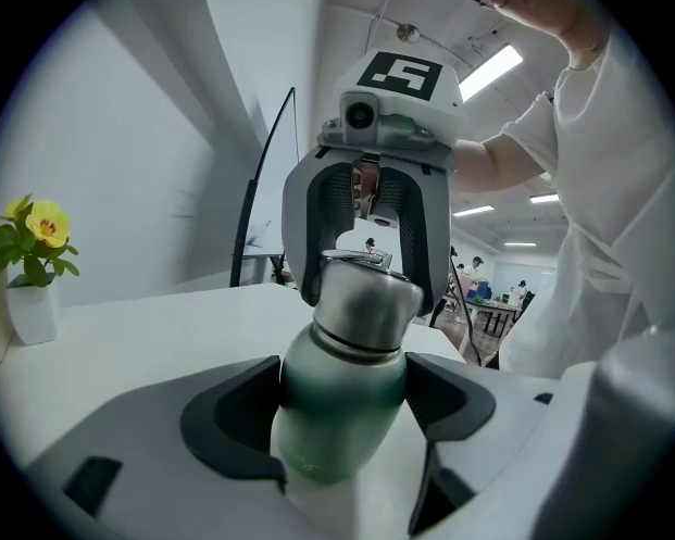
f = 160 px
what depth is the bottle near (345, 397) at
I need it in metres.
Looks like 0.067 metres.
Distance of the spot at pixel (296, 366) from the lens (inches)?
3.1 inches, roughly.
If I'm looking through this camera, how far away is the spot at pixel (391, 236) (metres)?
5.224 metres, roughly.
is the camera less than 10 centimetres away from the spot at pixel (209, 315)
nope
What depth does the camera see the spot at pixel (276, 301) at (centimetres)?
That's 43.7 centimetres.
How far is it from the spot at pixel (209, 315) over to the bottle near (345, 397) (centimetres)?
They're about 30.9 centimetres apart.
